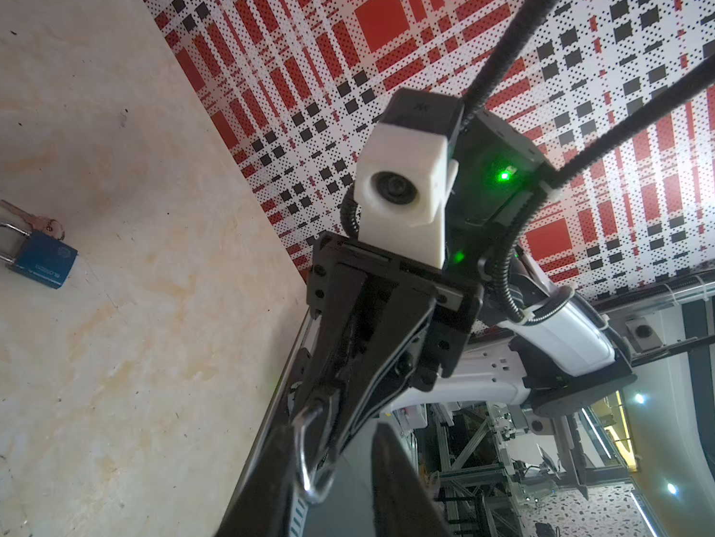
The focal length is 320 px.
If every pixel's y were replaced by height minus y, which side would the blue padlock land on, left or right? Left
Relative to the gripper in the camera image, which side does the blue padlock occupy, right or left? Left
